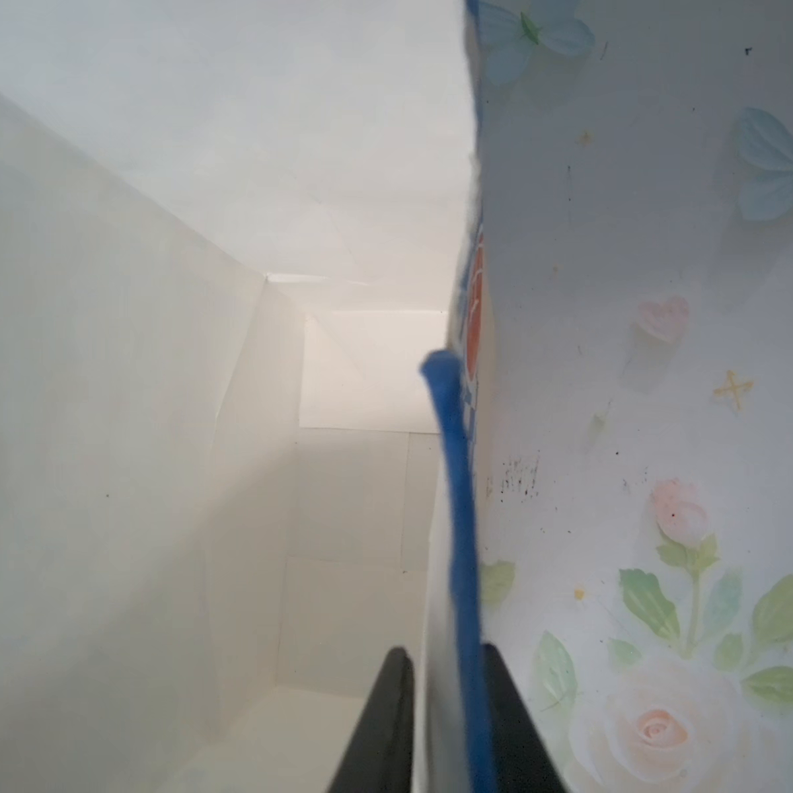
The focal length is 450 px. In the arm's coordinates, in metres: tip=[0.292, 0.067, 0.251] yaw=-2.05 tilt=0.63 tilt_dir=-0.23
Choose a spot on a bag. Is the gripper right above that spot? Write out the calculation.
Bag: at (66, 412)
Where the gripper would land: (434, 665)
Gap right in the image ≈ -0.161 m
Gap up in the image ≈ 0.060 m
Image right, in the arm's axes = (cos(yaw), sin(yaw)) = (cos(-2.05), sin(-2.05)) = (-0.461, -0.887)
Image up, in the arm's axes = (-sin(yaw), cos(yaw)) = (0.887, -0.461)
Move = gap right × image right + gap up × image up = -0.161 × (-0.461, -0.887) + 0.060 × (0.887, -0.461) = (0.127, 0.115) m
Goal = tip + move = (0.292, 0.067) + (0.127, 0.115) = (0.419, 0.182) m
Distance to move = √(0.127² + 0.115²) = 0.171 m
Lined up (within 0.02 m)? 0.171 ≥ 0.02, so no
